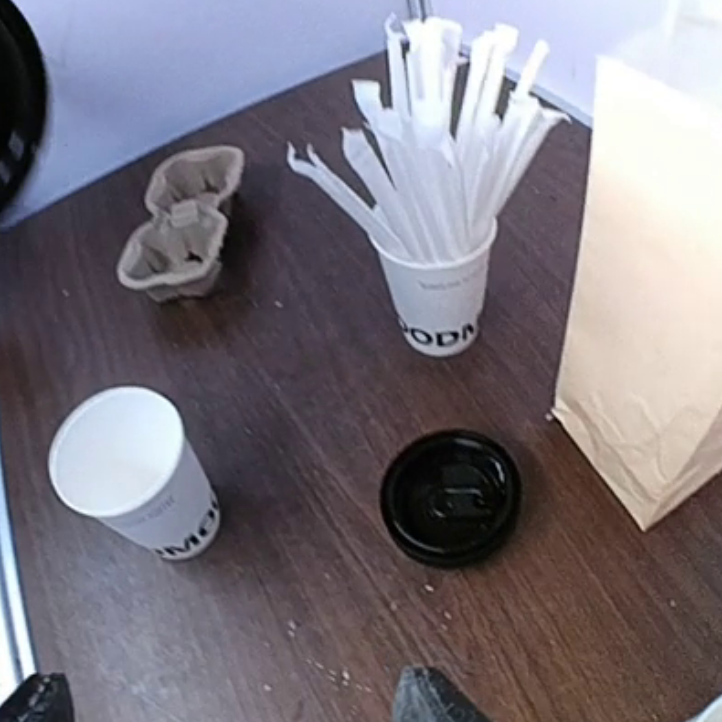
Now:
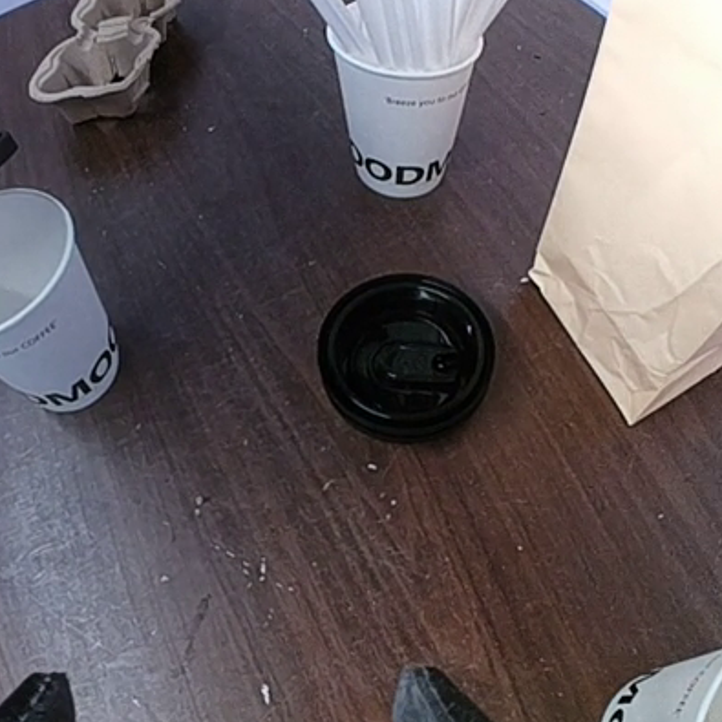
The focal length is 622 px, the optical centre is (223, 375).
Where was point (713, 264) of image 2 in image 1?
[680, 407]
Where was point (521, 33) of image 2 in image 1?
[539, 176]
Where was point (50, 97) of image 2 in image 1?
[138, 284]
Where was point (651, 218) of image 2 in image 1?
[633, 372]
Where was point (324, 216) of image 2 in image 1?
[379, 379]
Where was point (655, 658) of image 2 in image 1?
[671, 721]
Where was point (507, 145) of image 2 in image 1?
[530, 292]
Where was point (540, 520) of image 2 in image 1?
[568, 618]
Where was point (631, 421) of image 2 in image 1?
[644, 527]
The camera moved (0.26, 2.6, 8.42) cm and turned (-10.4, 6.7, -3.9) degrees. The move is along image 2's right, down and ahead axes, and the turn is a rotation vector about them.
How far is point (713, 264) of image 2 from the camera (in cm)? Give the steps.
Same point in image 1: (680, 407)
Lens distortion: too large to triangulate
Depth by eye ≈ 18.5 cm
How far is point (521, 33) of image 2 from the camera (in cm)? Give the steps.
Same point in image 1: (539, 176)
Lens distortion: too large to triangulate
Depth by eye ≈ 45.1 cm
